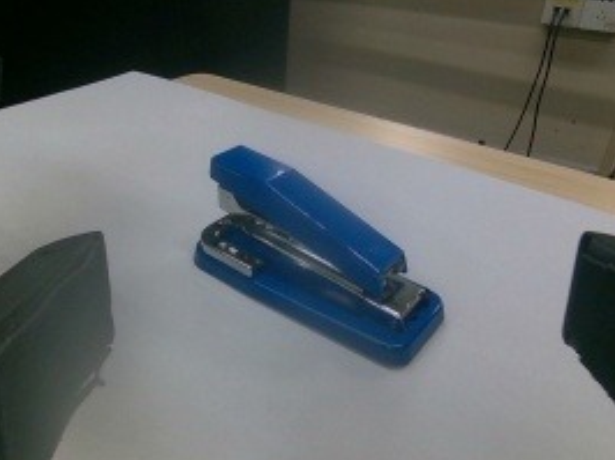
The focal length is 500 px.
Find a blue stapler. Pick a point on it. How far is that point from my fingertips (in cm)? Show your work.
Where the fingertips would meet: pixel (330, 248), depth ~ 11.2 cm
Blue stapler: pixel (290, 248), depth ~ 25.4 cm
Forward = object depth - fingertip depth = 25.4 - 11.2 = 14.2 cm
Right of the fingertips ~ -0.9 cm
Down from the fingertips ~ 0.8 cm
Straight-line distance = sqrt(forward**2 + right**2 + down**2) = sqrt(14.2**2 + (-0.9)**2 + 0.8**2) = 14.3 cm
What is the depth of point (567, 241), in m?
0.299
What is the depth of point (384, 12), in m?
1.465
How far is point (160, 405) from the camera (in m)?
0.203
